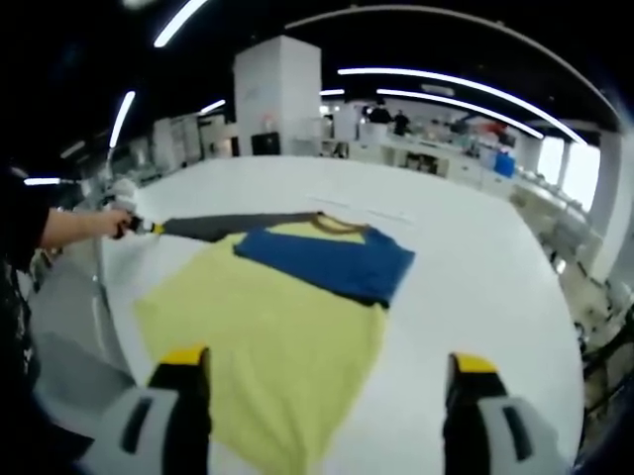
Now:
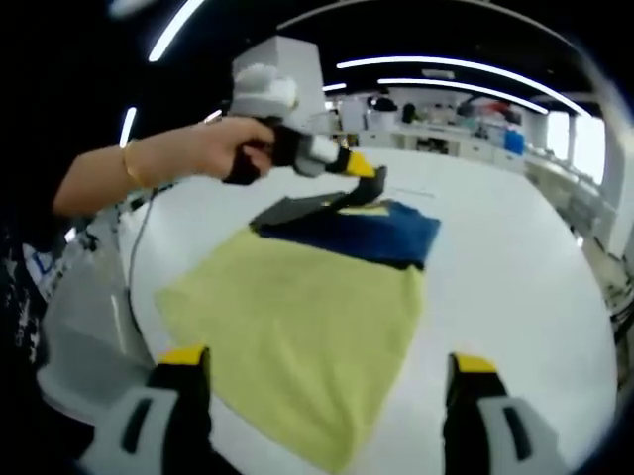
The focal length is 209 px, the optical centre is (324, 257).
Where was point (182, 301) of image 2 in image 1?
[157, 314]
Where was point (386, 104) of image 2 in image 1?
[381, 115]
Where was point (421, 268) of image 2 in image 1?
[386, 307]
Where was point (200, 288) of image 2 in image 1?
[174, 302]
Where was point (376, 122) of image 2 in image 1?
[369, 133]
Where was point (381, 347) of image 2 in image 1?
[337, 383]
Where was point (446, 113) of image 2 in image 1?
[440, 129]
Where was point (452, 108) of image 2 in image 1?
[447, 125]
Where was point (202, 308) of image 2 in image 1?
[175, 324]
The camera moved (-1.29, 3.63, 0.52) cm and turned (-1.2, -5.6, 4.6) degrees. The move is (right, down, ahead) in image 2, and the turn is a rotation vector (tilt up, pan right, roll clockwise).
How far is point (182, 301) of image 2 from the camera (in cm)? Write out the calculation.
Match in image 1: (157, 314)
Lens distortion: too large to triangulate
Estimated depth ≈ 26.5 cm
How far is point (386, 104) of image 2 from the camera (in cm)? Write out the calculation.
Match in image 1: (381, 115)
Lens distortion: too large to triangulate
Estimated depth ≈ 323.9 cm
